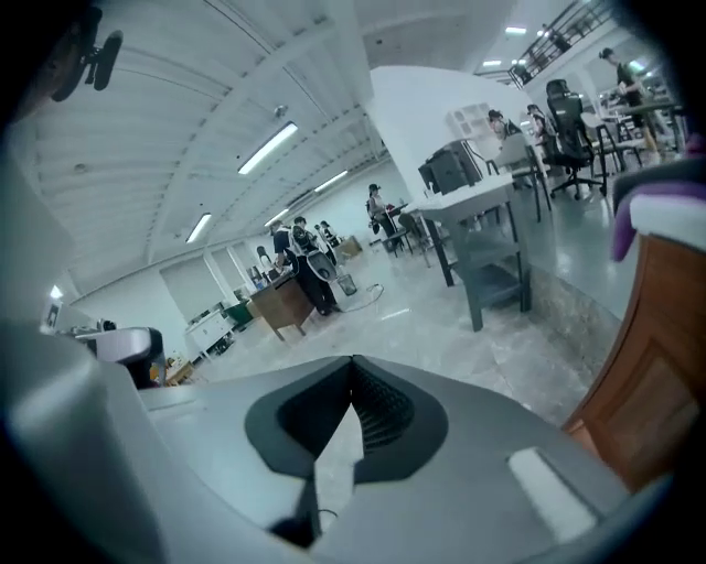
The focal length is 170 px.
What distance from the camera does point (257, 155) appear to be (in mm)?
1954

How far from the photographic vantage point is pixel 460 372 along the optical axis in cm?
68.9

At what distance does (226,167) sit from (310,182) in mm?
2446

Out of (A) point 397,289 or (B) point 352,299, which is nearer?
(A) point 397,289

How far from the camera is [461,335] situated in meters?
0.891

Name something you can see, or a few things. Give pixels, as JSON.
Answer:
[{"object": "purple towel", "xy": [624, 229]}]

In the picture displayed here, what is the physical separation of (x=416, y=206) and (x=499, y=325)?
5.040ft

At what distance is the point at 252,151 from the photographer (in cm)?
215.7

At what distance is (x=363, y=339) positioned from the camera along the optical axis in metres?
1.371

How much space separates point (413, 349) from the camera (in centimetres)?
100.6

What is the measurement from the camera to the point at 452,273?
1.584m

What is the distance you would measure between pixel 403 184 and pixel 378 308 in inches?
164.67

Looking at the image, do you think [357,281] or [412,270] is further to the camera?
[357,281]

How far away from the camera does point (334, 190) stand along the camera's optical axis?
451.2 centimetres

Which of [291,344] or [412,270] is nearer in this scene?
[291,344]

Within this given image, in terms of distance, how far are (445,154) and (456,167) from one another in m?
0.230

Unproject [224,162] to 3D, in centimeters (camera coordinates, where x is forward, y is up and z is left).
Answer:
(197.8, 179.8, 205.5)

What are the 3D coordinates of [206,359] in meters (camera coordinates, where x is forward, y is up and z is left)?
(2.778, -1.940, 3.269)
